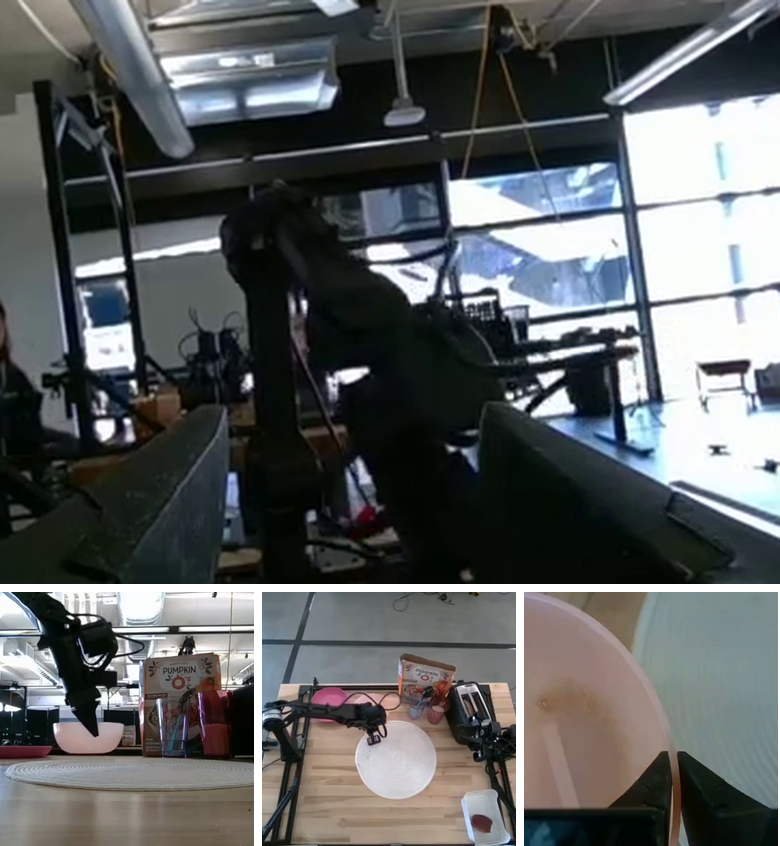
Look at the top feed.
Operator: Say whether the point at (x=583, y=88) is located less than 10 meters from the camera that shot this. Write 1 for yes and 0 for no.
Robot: 1
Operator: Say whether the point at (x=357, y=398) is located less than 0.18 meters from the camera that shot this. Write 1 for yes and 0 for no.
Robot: 0
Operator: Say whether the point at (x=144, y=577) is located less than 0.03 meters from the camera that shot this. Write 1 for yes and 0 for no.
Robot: 0
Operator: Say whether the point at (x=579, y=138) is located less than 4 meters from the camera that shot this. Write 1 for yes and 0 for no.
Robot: 0
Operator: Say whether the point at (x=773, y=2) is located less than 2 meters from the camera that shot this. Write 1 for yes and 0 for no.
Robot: 0
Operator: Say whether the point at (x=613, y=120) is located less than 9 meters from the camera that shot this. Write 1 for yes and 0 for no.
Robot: 1
